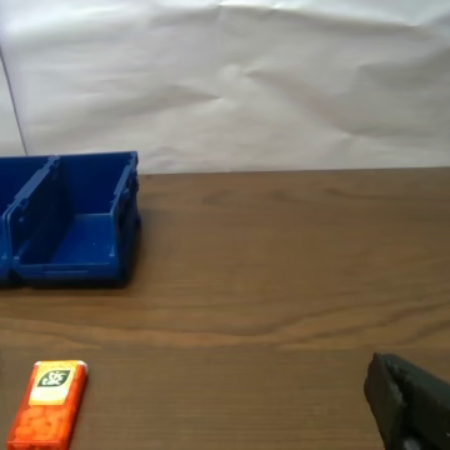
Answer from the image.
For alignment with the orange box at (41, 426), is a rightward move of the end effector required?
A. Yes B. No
B
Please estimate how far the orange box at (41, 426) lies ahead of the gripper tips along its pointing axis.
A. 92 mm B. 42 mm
A
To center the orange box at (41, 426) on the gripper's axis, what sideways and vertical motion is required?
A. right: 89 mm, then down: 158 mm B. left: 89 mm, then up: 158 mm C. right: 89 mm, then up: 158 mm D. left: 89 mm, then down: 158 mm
D
